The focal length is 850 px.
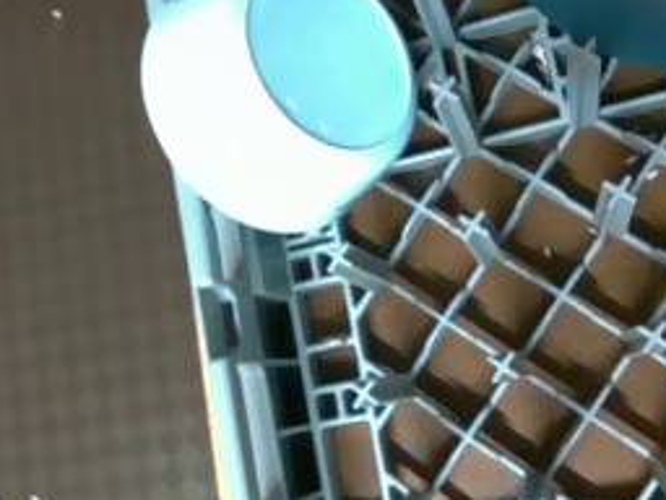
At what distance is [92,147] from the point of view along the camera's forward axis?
1.533ft

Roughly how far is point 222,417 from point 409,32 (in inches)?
8.18

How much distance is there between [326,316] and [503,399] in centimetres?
9.3

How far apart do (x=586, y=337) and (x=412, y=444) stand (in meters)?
0.093

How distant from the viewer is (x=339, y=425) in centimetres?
39.8

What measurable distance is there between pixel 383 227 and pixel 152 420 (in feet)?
0.514

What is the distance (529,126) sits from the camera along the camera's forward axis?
0.395 meters

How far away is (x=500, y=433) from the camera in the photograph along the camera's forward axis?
1.258ft

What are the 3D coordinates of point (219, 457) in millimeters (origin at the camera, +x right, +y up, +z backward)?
(-44, -80, -323)

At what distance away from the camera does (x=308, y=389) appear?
0.401 meters

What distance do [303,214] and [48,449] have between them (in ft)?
0.697

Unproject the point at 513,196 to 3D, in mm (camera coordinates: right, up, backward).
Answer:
(84, 24, -394)

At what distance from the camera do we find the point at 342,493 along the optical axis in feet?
1.307

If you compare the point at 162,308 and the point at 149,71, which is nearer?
the point at 149,71

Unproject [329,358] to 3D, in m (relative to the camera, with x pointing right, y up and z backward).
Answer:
(-0.002, -0.052, -0.407)

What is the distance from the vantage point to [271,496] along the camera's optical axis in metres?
0.336

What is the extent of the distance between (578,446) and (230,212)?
0.604 feet

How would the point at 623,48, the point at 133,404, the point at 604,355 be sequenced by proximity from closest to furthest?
the point at 623,48 → the point at 604,355 → the point at 133,404

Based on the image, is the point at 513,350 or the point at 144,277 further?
the point at 144,277

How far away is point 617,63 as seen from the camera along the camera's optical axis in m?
0.388

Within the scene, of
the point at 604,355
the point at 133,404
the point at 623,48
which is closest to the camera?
the point at 623,48

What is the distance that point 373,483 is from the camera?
1.295 ft

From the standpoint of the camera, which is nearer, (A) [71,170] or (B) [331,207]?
(B) [331,207]
